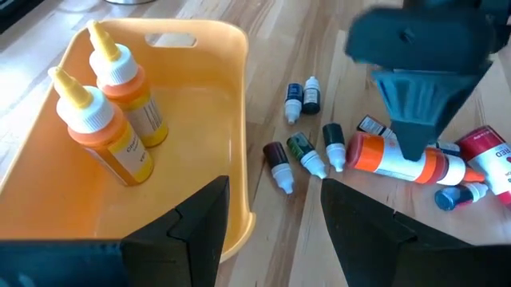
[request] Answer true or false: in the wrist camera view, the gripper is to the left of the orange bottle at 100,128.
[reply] false
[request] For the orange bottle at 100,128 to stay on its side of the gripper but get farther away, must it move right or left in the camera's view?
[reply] left
